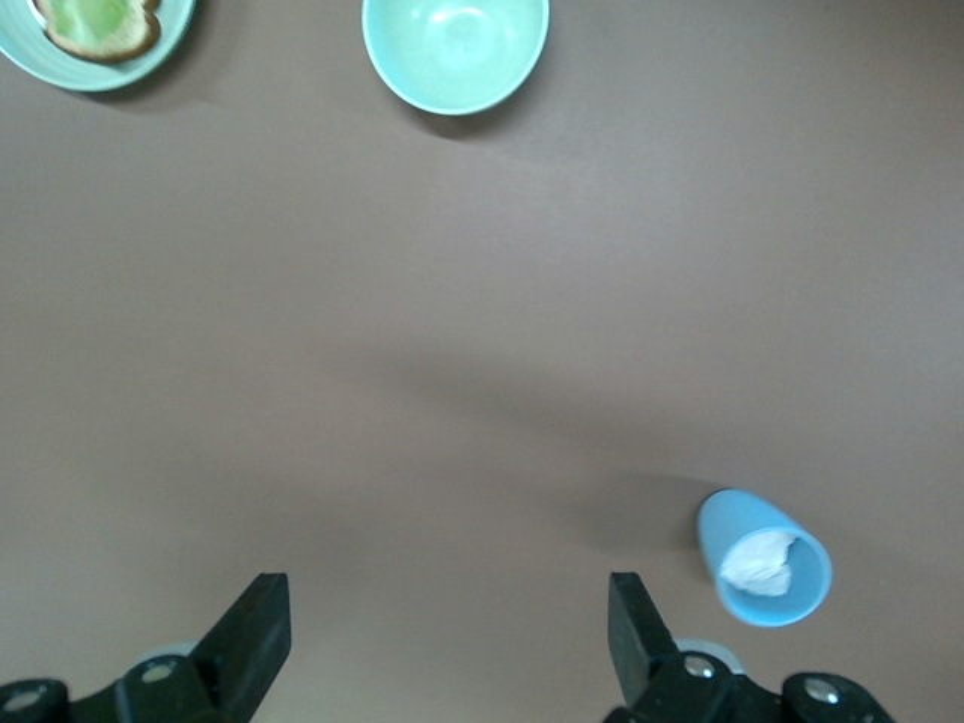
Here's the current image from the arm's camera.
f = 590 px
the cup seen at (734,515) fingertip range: 36.5 centimeters.
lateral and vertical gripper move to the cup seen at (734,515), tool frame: Right by 20.6 centimeters, then down by 8.1 centimeters.
